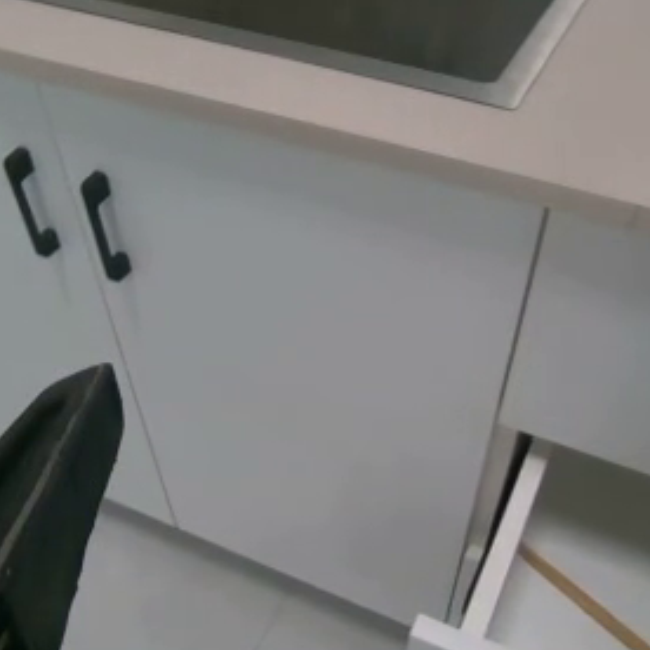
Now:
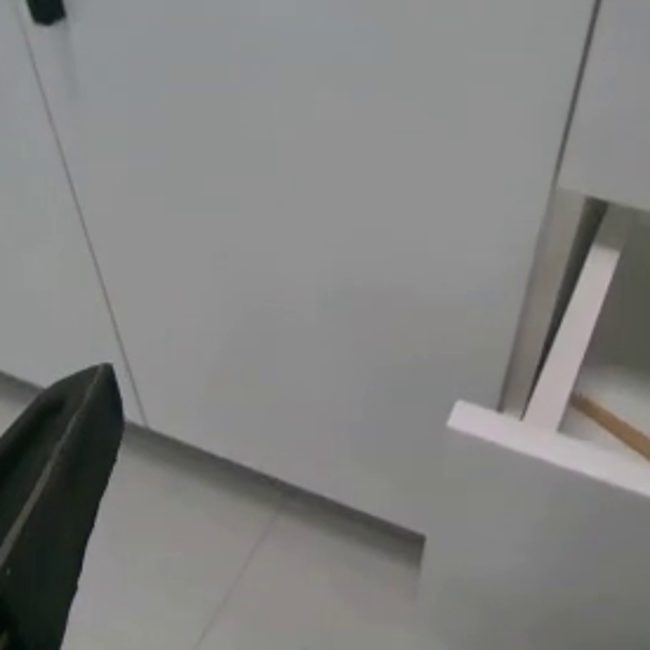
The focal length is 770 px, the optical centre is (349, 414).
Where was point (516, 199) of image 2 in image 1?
[469, 436]
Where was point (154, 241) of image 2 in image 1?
[192, 417]
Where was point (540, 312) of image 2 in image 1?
[489, 501]
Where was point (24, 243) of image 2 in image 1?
hidden
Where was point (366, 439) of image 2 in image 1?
[358, 560]
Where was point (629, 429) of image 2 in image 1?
[559, 575]
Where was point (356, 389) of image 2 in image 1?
[351, 529]
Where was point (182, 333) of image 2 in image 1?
[211, 475]
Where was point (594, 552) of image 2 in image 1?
out of view
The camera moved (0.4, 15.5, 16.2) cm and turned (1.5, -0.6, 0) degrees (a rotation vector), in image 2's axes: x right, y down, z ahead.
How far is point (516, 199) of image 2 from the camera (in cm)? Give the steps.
Same point in image 1: (469, 436)
Lens distortion: small
Corrected for the turn = (469, 436) rotated by (-1.5, 0.6, 0) degrees = (477, 456)
Disparity in y = 456 − 199 = 257 px
Pixels from centre = 456 − 414 = 42 px
Depth = (focal length × move down − pixels from centre × move ahead) / disparity = (770 × 15.5 − 42 × 16.2) / 257 = (11935 − 680.4) / 257 = 11254.6 / 257 = 43.8 cm
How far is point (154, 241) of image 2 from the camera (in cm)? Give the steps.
Same point in image 1: (192, 417)
Lens distortion: small
Corrected for the turn = (192, 417) rotated by (-1.5, 0.6, 0) degrees = (200, 437)
Disparity in y = 437 − 241 = 196 px
Pixels from centre = 437 − 414 = 23 px
Depth = (focal length × move down − pixels from centre × move ahead) / disparity = (770 × 15.5 − 23 × 16.2) / 196 = (11935 − 372.6) / 196 = 11562.4 / 196 = 59.0 cm
